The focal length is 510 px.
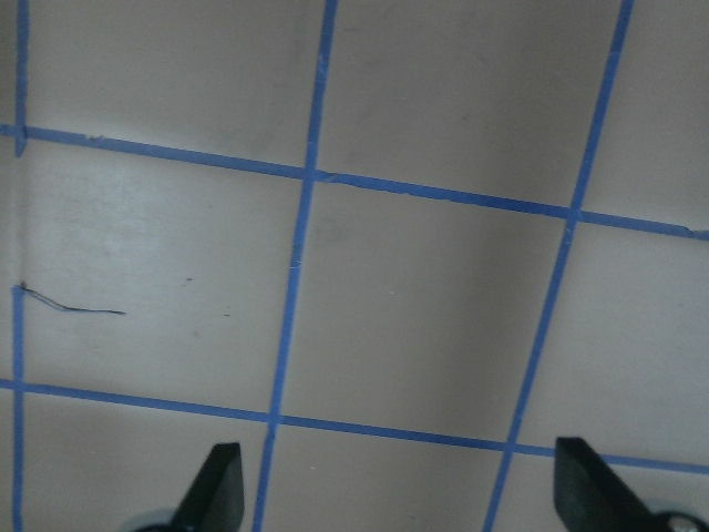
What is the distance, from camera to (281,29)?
41.9 cm

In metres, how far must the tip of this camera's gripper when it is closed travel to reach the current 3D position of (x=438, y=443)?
0.39

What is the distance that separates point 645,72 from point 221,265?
40.6cm

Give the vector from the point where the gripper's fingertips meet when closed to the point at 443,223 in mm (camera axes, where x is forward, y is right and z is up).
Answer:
(303, 64, 95)

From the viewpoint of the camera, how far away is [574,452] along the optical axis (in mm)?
134

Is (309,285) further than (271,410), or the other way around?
(271,410)

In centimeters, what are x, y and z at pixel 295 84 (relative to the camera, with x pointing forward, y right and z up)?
(43.0, -5.5, 14.9)

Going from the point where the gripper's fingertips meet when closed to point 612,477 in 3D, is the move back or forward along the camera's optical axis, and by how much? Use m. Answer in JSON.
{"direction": "back", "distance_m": 0.039}

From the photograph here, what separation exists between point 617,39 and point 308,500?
0.52 m

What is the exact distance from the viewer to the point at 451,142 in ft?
1.46

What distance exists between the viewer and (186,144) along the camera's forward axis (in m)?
0.44

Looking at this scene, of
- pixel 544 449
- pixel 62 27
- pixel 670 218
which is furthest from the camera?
pixel 544 449

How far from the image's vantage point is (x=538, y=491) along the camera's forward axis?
0.54m

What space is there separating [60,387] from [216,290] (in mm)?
184

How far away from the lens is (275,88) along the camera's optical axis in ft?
1.41

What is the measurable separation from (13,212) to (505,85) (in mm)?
442

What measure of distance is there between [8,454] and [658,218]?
0.67 meters

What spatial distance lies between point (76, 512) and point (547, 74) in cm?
62.4

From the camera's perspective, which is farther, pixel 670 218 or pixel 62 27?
pixel 670 218

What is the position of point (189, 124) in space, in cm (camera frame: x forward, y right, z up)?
(43.5, -14.6, 11.7)

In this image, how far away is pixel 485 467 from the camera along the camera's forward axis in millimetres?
527

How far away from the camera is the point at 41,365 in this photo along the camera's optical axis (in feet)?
1.59

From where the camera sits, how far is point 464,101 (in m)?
0.44

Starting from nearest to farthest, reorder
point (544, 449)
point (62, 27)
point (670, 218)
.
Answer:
point (62, 27), point (670, 218), point (544, 449)

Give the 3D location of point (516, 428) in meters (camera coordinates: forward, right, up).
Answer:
(0.516, 0.157, -0.167)

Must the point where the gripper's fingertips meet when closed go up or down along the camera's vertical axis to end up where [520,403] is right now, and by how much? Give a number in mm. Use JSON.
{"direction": "down", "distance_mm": 81}

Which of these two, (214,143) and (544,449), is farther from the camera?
(544,449)
